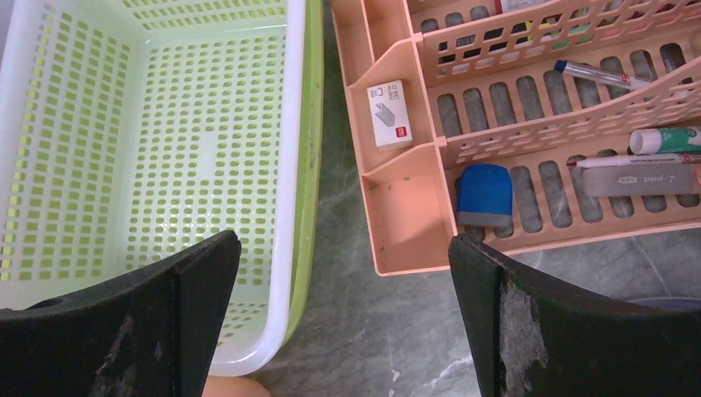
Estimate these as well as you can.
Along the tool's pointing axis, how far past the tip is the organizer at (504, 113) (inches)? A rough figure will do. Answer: 7 inches forward.
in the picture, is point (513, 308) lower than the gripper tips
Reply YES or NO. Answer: YES.
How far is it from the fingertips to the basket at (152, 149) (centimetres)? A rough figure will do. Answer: The basket at (152, 149) is 32 centimetres away.
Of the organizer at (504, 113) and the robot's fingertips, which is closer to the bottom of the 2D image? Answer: The robot's fingertips are closer to the bottom edge than the organizer at (504, 113).
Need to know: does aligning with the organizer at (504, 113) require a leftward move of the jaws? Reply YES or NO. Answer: NO.
